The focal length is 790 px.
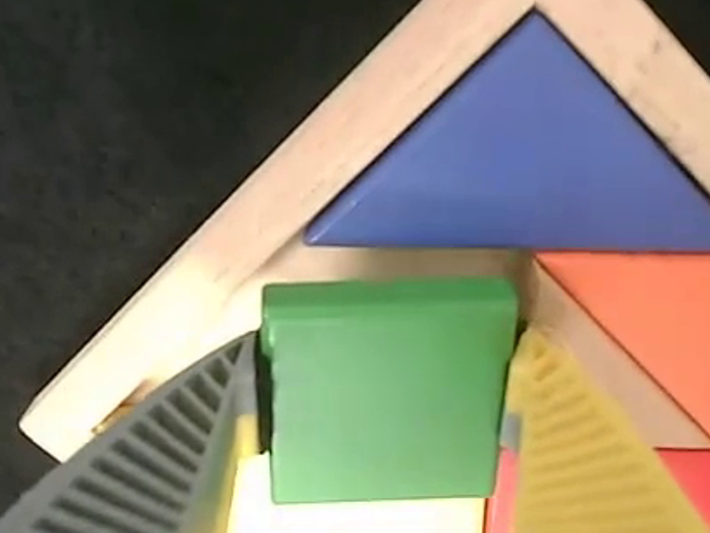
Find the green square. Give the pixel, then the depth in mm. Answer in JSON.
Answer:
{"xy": [385, 406], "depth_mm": 118}

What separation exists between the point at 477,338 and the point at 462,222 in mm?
18

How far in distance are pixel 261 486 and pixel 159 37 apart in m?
0.081

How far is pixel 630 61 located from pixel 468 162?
0.026 m

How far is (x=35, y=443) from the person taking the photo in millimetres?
144

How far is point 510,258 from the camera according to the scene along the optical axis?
12.5 cm

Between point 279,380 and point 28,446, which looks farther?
point 28,446

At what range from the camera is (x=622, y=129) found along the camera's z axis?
11.3cm

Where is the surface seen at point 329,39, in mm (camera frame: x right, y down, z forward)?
(-4, -33, 114)

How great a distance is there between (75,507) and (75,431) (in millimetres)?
54

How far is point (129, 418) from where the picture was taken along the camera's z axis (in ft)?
0.334

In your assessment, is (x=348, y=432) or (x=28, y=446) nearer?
(x=348, y=432)

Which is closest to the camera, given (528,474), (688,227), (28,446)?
(528,474)

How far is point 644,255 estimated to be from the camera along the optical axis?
0.123 meters

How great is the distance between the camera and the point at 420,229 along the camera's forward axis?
4.75 inches

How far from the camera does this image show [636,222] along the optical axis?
11.9cm

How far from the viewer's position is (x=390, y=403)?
0.118m

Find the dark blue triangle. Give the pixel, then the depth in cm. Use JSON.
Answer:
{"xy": [531, 161], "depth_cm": 11.6}

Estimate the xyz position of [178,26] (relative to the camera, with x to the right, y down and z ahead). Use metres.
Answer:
(-0.026, -0.035, 0.113)

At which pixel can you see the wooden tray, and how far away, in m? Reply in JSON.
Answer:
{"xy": [307, 185], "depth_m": 0.119}
